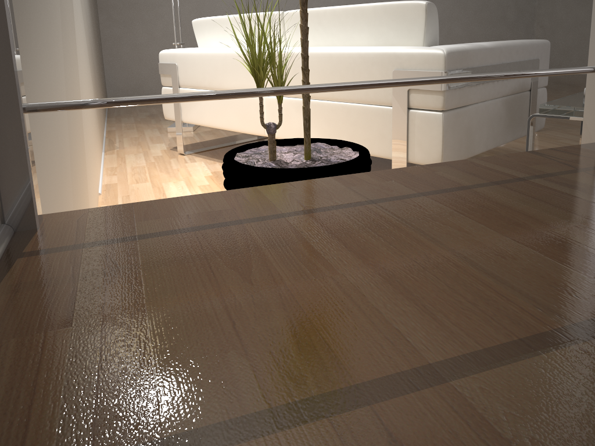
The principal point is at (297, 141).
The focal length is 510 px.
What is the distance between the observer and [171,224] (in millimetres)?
496

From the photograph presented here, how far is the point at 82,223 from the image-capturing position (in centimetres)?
51

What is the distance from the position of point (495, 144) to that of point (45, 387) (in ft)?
6.18

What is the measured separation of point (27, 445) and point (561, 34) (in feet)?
26.2

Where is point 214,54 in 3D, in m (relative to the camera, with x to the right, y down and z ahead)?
(-0.40, -0.42, 2.46)

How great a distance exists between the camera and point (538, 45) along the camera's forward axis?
6.88ft

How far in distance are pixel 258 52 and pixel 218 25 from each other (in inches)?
59.1

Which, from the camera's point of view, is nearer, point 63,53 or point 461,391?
point 461,391

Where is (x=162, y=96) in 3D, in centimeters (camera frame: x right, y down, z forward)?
(-14, -5, 52)

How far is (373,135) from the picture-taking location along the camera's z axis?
1846 mm

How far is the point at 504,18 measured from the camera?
729 centimetres

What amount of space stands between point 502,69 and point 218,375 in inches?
72.1

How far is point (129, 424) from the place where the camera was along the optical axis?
0.78 ft

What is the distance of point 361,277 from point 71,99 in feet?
3.89

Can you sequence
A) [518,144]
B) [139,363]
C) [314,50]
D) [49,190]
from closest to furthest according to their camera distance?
1. [139,363]
2. [49,190]
3. [314,50]
4. [518,144]

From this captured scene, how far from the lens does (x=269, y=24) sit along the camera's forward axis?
1197mm

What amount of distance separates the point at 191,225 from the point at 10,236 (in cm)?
17

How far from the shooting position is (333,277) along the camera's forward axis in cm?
38

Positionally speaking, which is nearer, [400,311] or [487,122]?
[400,311]

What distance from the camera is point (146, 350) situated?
11.6 inches

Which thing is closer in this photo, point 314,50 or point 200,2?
point 314,50

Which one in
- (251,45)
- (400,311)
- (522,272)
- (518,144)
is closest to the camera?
(400,311)

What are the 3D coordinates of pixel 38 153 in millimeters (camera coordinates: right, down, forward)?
(-374, 16, 733)
